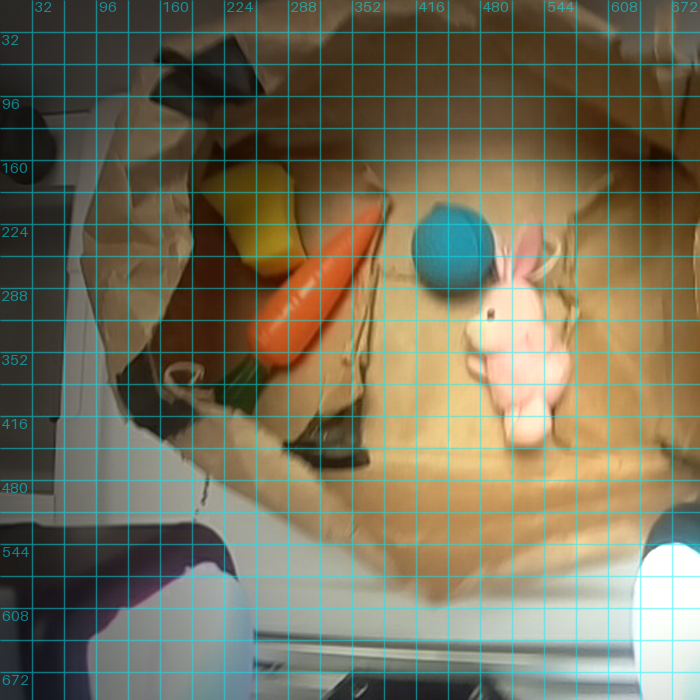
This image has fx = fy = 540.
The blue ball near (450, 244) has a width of 4 cm.
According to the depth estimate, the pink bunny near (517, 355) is 25 cm from the camera.
